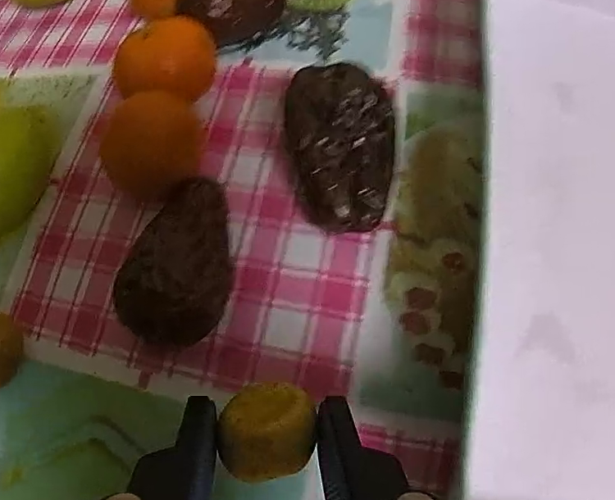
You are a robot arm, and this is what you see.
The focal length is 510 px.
Question: Please tell me the depth of point (260, 492) as seen from the camera.
A. 9.6 inches
B. 5.1 inches
Answer: B

Question: Depth to point (572, 365), please.
A. 5.2 inches
B. 2.8 inches
Answer: A

Question: Compare point (130, 352) with point (469, 80): which one is closer to the camera?
A. point (469, 80)
B. point (130, 352)
Answer: B

Question: Depth reading at point (187, 335)?
A. 5.2 inches
B. 2.9 inches
Answer: A

Question: What's the camera's distance to point (432, 340)?
A. 10.4 inches
B. 5.6 inches
Answer: B

